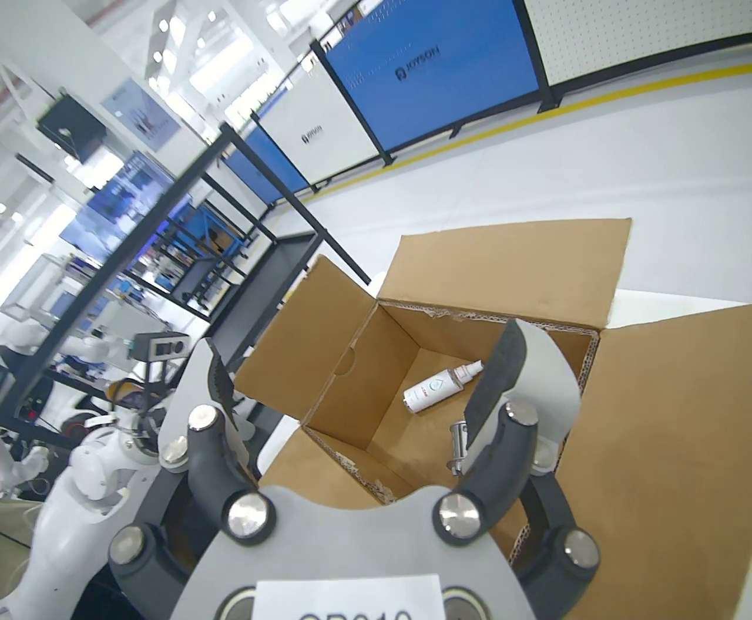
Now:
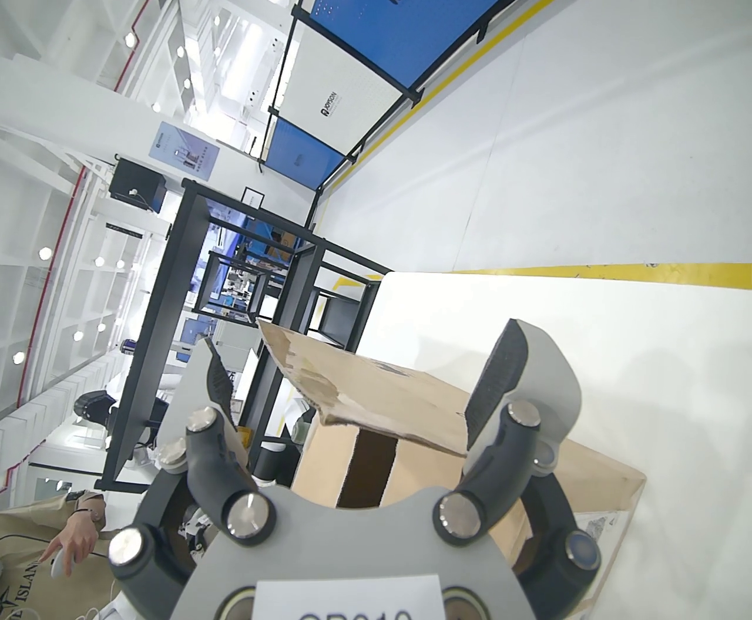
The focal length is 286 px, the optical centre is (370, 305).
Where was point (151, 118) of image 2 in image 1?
[118, 70]
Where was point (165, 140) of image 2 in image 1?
[125, 97]
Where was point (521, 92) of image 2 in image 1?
[477, 185]
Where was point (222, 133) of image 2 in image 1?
[186, 116]
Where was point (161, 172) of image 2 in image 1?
[106, 125]
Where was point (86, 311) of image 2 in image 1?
out of view
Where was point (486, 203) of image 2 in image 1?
hidden
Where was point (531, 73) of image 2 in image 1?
[487, 174]
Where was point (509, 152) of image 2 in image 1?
[461, 225]
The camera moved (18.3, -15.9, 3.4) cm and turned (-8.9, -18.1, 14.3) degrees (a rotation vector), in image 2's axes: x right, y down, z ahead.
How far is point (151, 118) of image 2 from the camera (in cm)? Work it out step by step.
In image 1: (118, 70)
Lens distortion: too large to triangulate
Estimated depth: about 307.1 cm
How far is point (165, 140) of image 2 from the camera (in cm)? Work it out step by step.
In image 1: (125, 97)
Lens distortion: too large to triangulate
Estimated depth: about 316.6 cm
